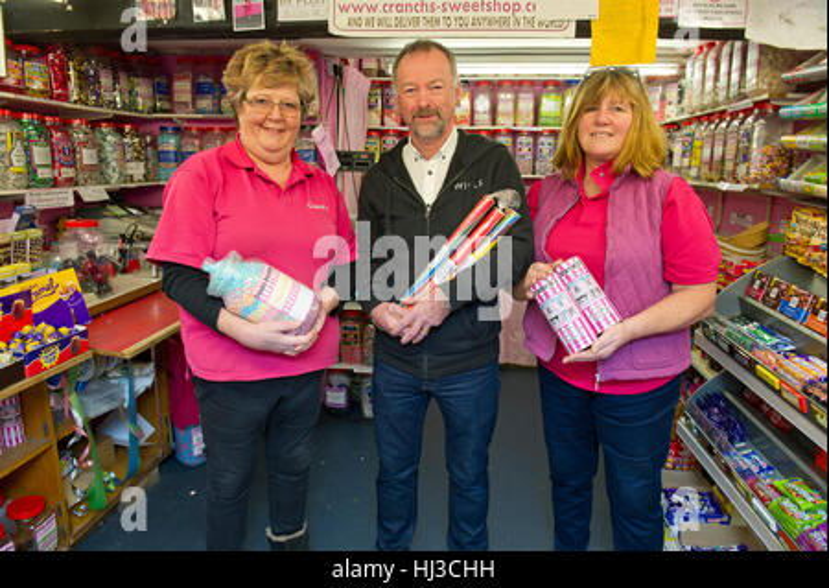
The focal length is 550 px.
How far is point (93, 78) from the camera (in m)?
2.764
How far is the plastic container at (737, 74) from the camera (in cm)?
227.7
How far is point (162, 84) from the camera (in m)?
3.314
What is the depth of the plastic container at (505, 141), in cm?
434.4
